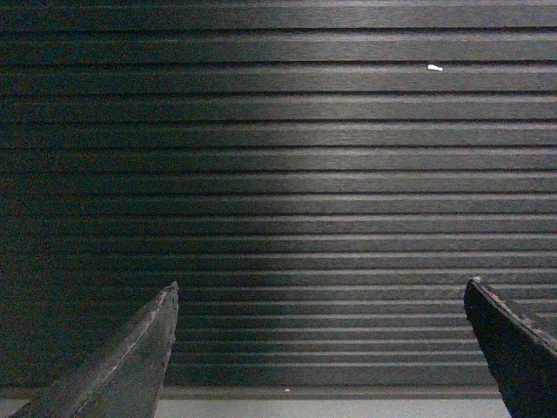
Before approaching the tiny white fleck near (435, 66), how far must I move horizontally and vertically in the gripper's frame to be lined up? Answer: 102 mm right, 36 mm up
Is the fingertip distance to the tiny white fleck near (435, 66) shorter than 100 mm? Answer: No
